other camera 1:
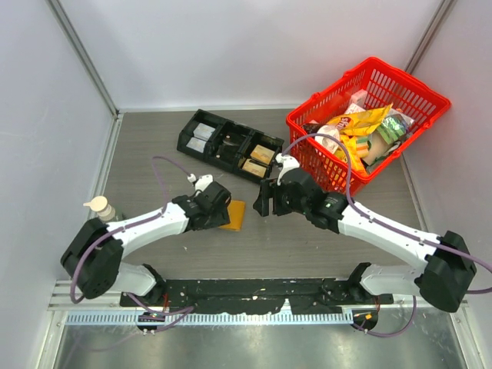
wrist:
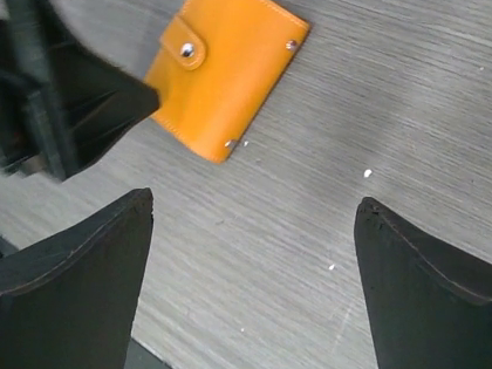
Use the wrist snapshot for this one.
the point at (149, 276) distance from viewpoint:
343 millimeters
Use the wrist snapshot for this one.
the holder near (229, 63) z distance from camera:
275 millimeters
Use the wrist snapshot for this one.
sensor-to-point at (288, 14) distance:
263 millimeters
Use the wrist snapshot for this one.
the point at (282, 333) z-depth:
302 millimeters
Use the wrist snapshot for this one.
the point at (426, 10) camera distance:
245 millimeters
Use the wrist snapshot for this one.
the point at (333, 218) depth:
280 millimeters
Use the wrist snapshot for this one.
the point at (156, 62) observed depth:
301 millimeters
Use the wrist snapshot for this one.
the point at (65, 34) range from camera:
199 millimeters
